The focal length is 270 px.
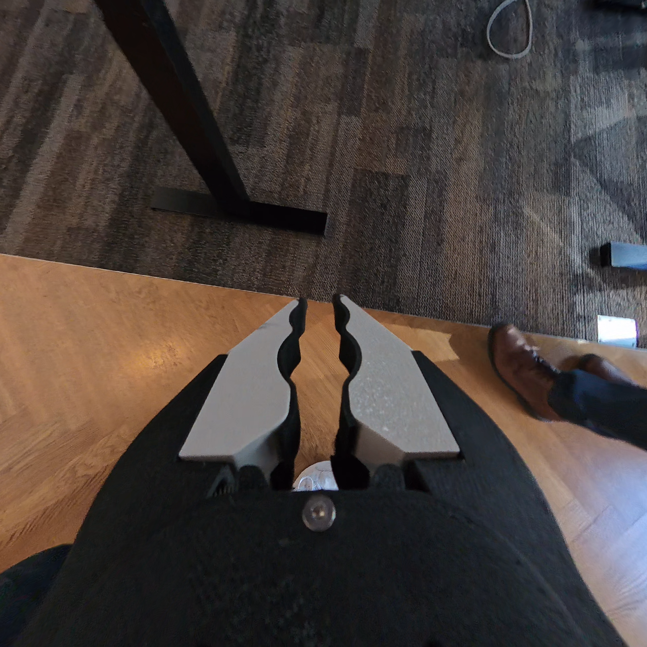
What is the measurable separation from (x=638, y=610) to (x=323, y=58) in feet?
6.225

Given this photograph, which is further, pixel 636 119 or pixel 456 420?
pixel 636 119

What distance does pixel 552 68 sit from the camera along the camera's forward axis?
3.220 ft

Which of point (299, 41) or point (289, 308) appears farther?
point (299, 41)

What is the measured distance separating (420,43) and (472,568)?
1476 millimetres

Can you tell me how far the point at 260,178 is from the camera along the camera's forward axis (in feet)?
2.979

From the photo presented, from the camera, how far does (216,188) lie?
72.1cm

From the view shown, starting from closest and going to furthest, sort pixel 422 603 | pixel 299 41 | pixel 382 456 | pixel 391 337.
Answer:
pixel 422 603 < pixel 382 456 < pixel 391 337 < pixel 299 41

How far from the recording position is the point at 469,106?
95.5cm

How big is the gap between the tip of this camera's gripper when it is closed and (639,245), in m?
1.203

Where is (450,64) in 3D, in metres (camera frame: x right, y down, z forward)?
(0.460, -0.942, 0.987)

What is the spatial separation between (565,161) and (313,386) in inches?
44.25

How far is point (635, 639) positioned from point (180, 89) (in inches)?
62.01

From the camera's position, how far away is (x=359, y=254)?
859mm

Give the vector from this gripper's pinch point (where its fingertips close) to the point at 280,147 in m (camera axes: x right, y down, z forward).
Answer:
(-0.146, -0.589, 0.776)

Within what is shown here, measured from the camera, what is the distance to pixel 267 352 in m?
0.096

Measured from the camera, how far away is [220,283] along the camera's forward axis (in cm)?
83.9

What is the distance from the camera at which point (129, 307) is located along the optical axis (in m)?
0.821

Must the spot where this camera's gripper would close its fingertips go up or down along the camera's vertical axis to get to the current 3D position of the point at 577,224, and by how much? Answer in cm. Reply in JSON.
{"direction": "up", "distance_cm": 30.7}

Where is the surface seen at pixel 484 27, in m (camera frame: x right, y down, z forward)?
(0.600, -1.105, 1.015)

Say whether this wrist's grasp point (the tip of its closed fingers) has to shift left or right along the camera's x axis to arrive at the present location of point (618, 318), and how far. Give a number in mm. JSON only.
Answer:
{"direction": "right", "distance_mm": 894}

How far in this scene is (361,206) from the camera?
89.0cm

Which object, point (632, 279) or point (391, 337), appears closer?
point (391, 337)

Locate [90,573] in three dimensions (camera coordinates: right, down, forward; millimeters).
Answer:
(-40, 42, 46)

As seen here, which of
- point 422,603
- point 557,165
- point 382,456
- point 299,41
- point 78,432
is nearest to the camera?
point 422,603

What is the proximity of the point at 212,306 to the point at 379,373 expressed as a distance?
82.2cm

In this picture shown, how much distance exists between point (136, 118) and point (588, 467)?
1780mm
